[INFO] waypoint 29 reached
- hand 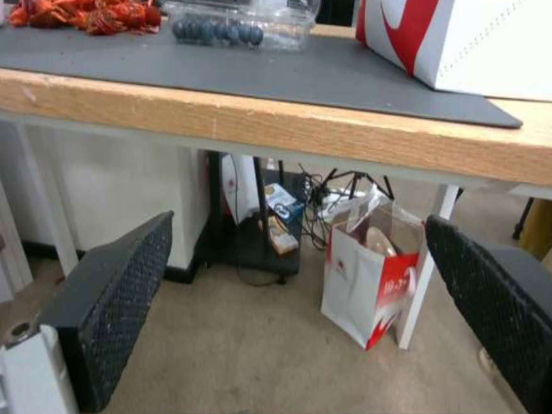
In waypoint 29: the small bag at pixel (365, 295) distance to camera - 99.2 centimetres.
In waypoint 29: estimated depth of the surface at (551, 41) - 28.5 centimetres.
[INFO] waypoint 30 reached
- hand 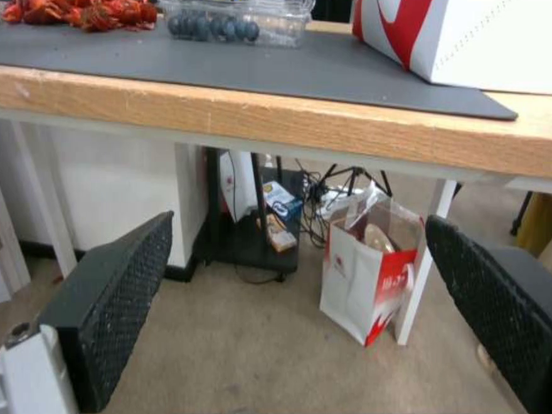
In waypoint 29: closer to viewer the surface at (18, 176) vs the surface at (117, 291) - The surface at (117, 291).
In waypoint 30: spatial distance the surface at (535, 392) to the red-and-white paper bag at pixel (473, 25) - 28.1 centimetres.
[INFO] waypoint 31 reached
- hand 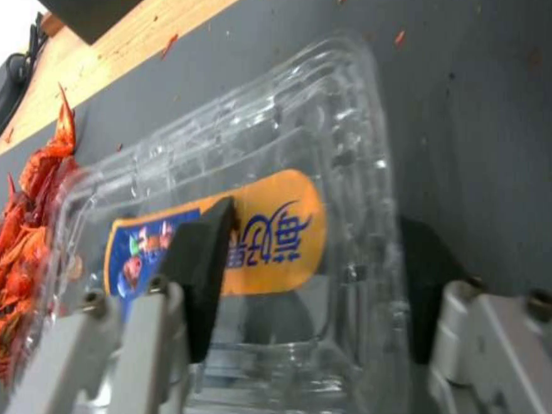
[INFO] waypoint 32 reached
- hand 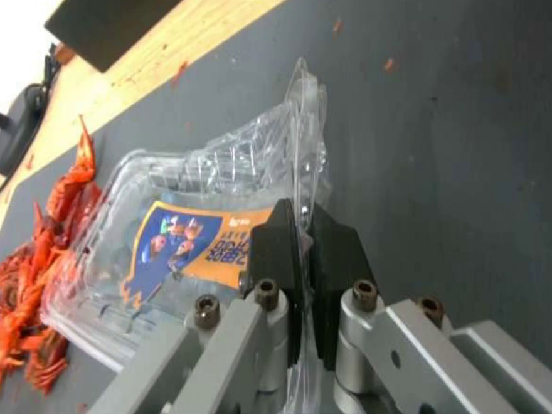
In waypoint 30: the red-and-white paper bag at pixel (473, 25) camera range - 27.6 centimetres.
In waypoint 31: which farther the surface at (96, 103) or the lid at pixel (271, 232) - The surface at (96, 103).
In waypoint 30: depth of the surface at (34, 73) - 24.2 centimetres.
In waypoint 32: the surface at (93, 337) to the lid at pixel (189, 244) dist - 10.0 centimetres.
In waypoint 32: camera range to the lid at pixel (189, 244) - 18.3 centimetres.
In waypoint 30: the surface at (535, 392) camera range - 7.5 centimetres.
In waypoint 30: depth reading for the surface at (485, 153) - 21.4 centimetres.
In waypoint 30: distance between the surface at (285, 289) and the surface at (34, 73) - 107.7 centimetres.
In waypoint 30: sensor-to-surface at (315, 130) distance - 22.4 centimetres.
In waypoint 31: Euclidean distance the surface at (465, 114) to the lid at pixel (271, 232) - 8.9 centimetres.
